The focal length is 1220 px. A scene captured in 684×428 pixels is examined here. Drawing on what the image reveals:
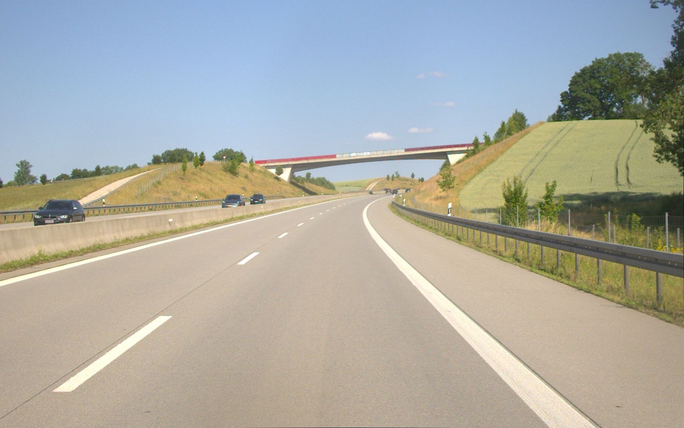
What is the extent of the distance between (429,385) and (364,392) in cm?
64

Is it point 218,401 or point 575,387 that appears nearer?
point 218,401

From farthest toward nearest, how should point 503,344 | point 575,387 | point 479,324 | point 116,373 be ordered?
point 479,324 → point 503,344 → point 116,373 → point 575,387

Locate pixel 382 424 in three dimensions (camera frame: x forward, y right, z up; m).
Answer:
(8.32, 0.29, -1.46)

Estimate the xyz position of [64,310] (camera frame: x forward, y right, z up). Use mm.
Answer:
(16223, -3654, -1324)

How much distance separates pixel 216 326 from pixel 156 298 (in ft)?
13.0

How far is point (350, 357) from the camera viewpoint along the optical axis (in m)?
11.7

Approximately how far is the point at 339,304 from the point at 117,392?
26.7 ft

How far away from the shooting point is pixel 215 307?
54.8 ft

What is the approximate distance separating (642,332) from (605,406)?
5.24 m

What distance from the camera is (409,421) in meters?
8.34

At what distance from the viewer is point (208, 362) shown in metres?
11.3

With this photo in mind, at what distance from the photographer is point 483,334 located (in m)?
13.8

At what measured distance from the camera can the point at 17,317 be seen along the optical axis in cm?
1521

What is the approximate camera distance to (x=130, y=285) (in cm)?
2066

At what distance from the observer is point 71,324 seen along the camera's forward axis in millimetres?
14432

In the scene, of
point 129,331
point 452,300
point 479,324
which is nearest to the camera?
point 129,331

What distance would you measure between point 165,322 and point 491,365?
16.2 feet

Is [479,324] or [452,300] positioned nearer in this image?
[479,324]

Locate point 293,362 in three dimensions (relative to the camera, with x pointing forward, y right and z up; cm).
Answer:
(1128, -43, -140)

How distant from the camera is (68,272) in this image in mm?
23882

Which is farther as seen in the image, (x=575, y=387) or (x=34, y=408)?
(x=575, y=387)

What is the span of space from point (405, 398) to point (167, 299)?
9.30m
